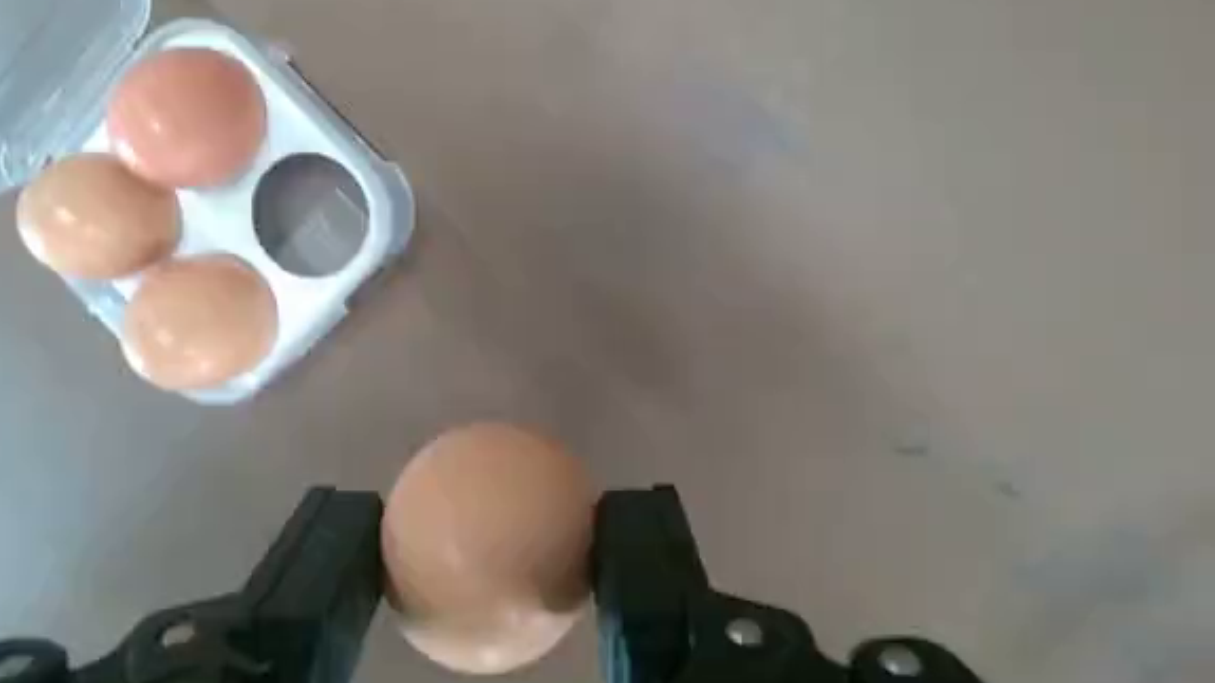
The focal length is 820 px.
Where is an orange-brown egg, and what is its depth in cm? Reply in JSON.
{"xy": [96, 220], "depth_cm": 24.7}
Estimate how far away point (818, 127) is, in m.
0.27
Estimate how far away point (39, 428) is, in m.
0.33
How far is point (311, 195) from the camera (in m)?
0.29
